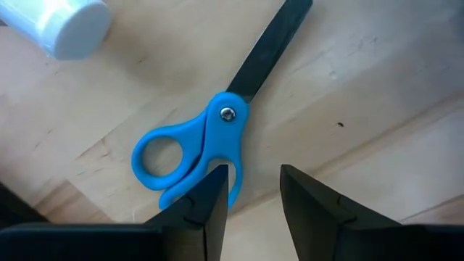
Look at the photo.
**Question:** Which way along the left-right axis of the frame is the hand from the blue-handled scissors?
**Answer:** right

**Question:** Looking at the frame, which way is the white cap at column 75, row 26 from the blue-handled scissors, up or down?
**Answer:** up

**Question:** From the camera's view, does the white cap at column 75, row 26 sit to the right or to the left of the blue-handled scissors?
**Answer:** left

